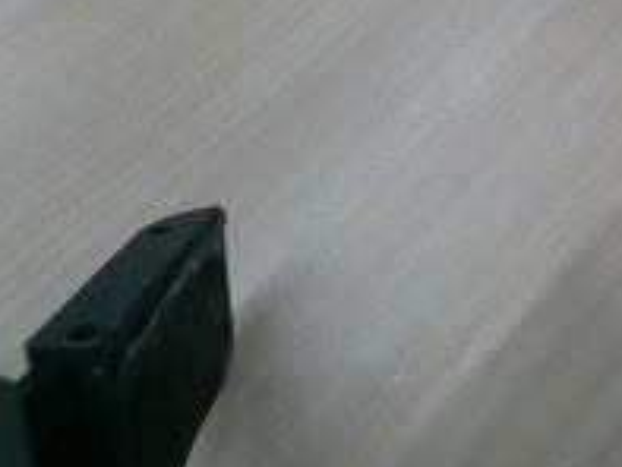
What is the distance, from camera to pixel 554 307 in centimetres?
11.0

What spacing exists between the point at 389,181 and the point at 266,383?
0.133 feet

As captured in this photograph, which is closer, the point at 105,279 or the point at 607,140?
the point at 105,279

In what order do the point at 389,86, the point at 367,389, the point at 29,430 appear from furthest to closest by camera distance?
the point at 389,86, the point at 367,389, the point at 29,430

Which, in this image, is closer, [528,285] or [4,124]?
[528,285]

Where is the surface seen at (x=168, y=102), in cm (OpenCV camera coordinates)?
(-2.6, -2.5, 13.3)

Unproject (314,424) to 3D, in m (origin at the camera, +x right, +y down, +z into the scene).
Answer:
(0.001, 0.029, 0.107)

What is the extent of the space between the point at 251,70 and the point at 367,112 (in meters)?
0.02

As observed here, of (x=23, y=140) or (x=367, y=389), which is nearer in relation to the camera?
(x=367, y=389)

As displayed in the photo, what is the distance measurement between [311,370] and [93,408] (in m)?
0.05

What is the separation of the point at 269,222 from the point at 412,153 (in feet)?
0.09

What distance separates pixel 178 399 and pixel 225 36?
0.268 ft

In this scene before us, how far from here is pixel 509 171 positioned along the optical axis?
0.12 metres

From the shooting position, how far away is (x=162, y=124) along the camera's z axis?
13.1cm

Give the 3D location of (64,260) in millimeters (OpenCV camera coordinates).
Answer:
(-40, 4, 122)

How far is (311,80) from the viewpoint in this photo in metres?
0.13

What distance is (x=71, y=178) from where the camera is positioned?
0.419 ft

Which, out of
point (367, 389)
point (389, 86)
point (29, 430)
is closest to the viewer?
point (29, 430)

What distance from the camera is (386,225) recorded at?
0.12m

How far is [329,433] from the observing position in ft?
0.35

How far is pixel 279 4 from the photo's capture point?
0.459ft

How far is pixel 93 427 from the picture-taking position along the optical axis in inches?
2.67
